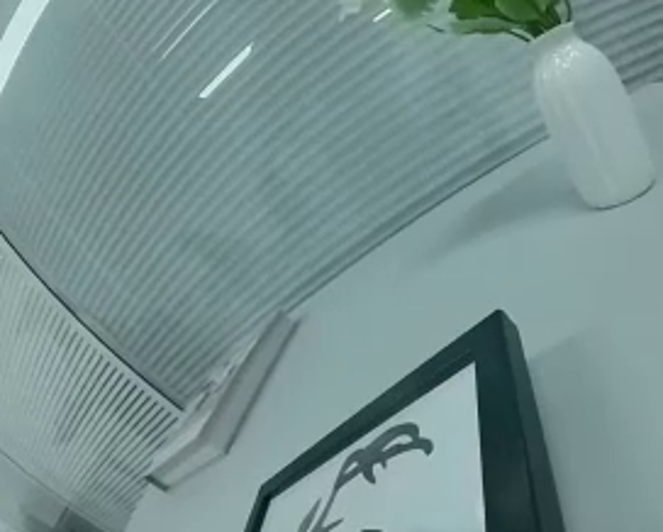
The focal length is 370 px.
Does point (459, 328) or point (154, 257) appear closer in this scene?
point (459, 328)

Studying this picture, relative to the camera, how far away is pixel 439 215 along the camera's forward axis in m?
0.523

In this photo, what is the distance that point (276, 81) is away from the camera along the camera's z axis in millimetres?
594

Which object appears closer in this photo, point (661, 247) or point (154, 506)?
point (661, 247)

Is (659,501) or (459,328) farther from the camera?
(459,328)

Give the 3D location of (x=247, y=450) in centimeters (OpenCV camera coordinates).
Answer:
(-8.9, 16.9, 33.8)

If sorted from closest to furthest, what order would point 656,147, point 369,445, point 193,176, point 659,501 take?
point 659,501
point 369,445
point 656,147
point 193,176

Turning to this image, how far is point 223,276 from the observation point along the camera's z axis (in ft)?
2.450

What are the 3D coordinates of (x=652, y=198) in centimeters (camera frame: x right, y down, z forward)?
(20.2, -5.8, 18.5)

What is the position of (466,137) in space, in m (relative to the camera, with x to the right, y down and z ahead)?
(0.194, -0.205, 0.546)

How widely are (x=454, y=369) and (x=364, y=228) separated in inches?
20.71

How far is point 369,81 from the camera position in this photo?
22.01 inches

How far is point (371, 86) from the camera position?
561 mm

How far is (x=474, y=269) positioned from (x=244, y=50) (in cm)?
52.0

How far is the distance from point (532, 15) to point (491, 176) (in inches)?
13.69

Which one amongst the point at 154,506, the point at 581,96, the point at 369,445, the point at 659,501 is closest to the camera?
the point at 659,501

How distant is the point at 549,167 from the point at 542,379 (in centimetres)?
32.9

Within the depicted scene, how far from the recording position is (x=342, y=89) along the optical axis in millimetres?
573

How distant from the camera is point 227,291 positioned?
0.756m

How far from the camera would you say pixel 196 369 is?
85.3cm

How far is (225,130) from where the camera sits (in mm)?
642

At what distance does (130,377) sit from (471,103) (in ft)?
3.049

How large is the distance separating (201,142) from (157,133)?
0.089 m
